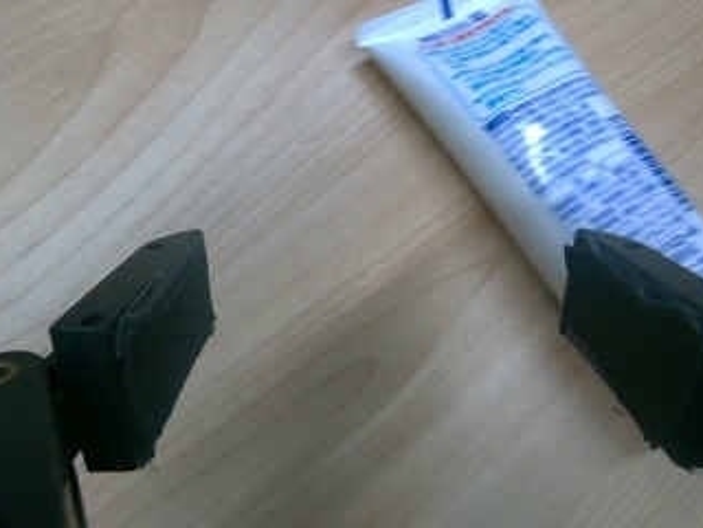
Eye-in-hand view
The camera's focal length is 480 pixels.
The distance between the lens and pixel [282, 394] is 5 inches.
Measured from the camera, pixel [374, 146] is 6 inches away.
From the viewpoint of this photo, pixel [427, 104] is 5 inches away.
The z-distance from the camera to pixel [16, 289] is 5 inches.
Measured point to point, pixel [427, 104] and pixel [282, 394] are 4 inches apart.
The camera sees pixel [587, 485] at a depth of 6 inches.
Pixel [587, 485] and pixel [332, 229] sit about 4 inches from each other.
